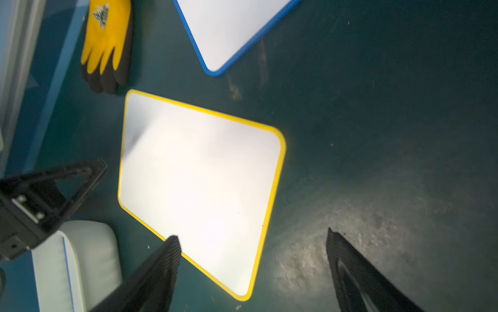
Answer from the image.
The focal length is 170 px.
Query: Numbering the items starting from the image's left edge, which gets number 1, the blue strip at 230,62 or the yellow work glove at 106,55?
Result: the yellow work glove
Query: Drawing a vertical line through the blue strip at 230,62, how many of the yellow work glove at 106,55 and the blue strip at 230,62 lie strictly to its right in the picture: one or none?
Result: none
